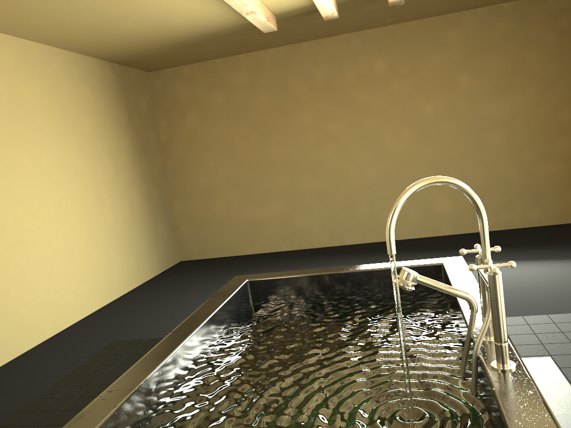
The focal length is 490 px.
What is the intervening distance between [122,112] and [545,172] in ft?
16.8

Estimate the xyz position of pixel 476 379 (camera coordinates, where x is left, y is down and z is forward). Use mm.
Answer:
(-478, 434, 1237)

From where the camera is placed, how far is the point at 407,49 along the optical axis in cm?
602

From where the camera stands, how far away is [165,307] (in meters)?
4.80

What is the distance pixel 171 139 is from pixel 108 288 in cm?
240

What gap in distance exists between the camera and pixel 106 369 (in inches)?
136

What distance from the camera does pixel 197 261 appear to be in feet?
22.6

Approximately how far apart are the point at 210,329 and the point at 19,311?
2.95 m

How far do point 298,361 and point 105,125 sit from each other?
15.4 feet

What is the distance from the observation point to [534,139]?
231 inches

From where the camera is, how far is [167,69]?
6699 mm

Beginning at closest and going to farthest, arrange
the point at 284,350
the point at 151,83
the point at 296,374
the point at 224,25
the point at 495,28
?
the point at 296,374 < the point at 284,350 < the point at 224,25 < the point at 495,28 < the point at 151,83

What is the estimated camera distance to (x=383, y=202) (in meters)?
6.33

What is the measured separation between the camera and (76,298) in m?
4.76

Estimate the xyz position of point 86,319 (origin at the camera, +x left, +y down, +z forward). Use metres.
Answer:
(1.92, 1.09, 4.79)

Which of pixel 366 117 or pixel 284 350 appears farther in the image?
pixel 366 117

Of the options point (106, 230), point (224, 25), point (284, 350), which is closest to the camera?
point (284, 350)

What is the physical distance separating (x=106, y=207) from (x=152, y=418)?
438 cm

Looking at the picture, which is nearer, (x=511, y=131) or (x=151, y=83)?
(x=511, y=131)

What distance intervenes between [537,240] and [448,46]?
2479mm

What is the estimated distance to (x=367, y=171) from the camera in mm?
6320

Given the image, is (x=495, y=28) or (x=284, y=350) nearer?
(x=284, y=350)

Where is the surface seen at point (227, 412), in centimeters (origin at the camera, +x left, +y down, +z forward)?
(16, 56, 135)
